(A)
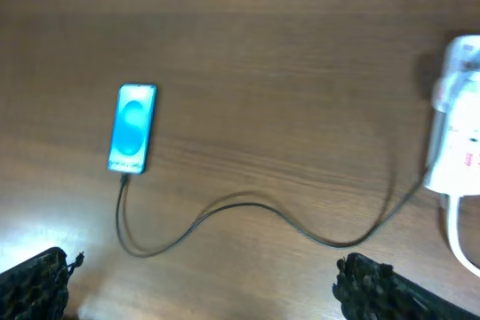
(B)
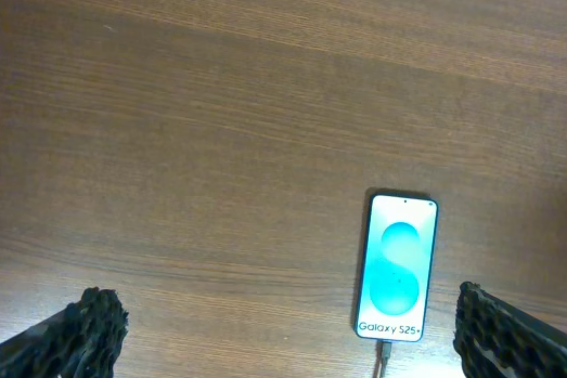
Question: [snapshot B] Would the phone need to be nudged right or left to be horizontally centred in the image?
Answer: left

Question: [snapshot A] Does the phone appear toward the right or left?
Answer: left

